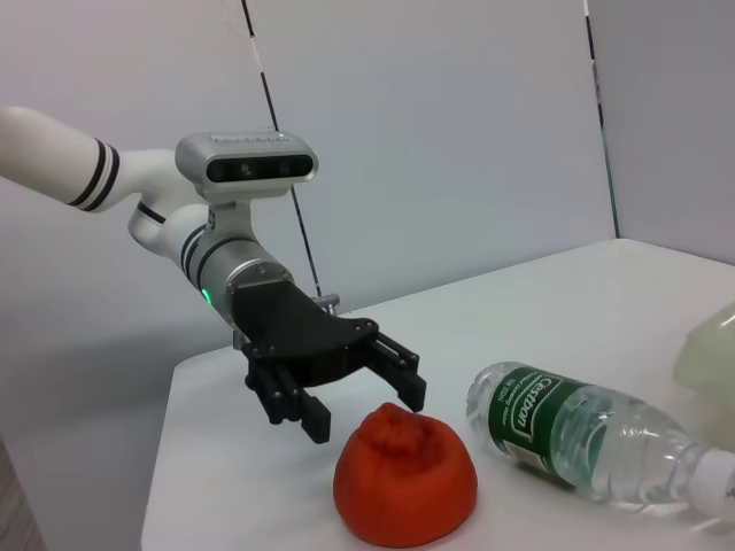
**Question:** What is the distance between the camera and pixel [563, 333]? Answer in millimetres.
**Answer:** Its depth is about 660 mm.

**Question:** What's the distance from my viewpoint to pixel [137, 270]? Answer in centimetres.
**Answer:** Around 81.6 cm.

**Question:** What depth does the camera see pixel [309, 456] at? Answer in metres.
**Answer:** 0.537 m, roughly.

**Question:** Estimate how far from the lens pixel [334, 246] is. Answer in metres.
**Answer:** It's about 0.892 m away.

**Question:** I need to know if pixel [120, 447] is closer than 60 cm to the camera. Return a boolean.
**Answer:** False

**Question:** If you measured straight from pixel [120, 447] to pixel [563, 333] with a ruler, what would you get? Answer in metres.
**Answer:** Just about 0.551 m.

